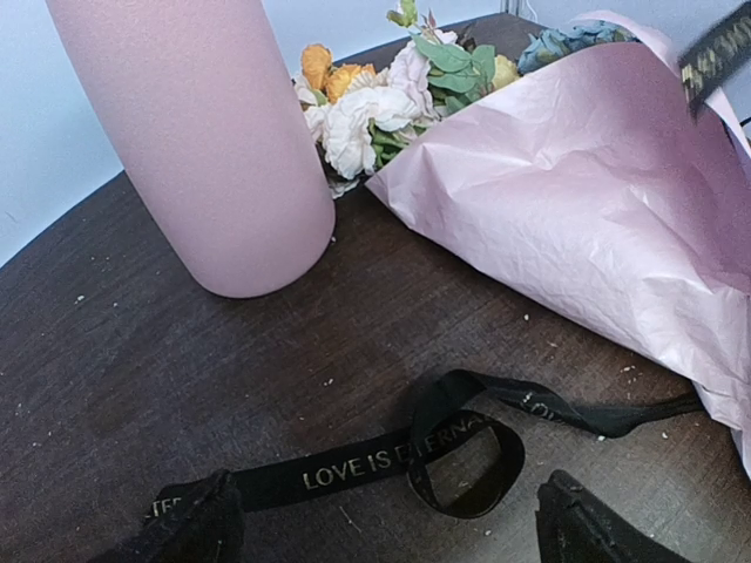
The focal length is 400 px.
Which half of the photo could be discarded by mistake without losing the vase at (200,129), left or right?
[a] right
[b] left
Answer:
a
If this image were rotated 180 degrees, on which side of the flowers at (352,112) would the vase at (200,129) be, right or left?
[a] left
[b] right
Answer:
b
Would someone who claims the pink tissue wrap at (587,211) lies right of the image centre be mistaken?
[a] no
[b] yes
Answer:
a
